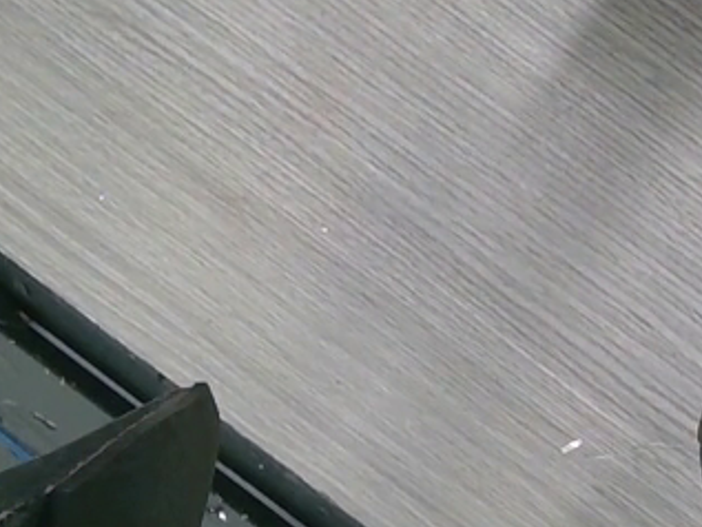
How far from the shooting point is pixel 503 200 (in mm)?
261

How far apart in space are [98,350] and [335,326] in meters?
0.13

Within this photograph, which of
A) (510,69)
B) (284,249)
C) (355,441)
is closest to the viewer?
(510,69)

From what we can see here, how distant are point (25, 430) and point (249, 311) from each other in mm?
158

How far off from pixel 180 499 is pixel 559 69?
0.16 m

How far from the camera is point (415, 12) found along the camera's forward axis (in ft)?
0.82

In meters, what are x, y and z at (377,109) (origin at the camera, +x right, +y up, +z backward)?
(0.009, 0.047, -0.269)

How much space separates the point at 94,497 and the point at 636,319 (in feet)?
0.63

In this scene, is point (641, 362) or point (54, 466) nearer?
point (54, 466)

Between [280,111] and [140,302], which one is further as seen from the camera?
[140,302]

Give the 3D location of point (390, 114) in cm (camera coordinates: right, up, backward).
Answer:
(1.3, 4.5, -26.7)

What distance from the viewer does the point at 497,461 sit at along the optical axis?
1.000 feet

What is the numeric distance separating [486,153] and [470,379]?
0.08m

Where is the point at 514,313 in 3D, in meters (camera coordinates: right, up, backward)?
(0.053, -0.016, -0.276)

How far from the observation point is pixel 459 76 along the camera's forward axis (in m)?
0.25

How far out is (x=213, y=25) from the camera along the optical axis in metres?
0.28

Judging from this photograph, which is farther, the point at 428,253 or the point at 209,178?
the point at 209,178

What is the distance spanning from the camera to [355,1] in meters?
0.26

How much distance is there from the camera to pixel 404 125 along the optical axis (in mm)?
267

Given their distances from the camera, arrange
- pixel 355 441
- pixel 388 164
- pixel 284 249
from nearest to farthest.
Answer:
pixel 388 164 < pixel 284 249 < pixel 355 441

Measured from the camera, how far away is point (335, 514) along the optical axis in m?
0.37

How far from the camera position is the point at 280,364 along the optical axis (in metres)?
0.33

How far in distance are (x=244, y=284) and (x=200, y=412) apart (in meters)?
0.18
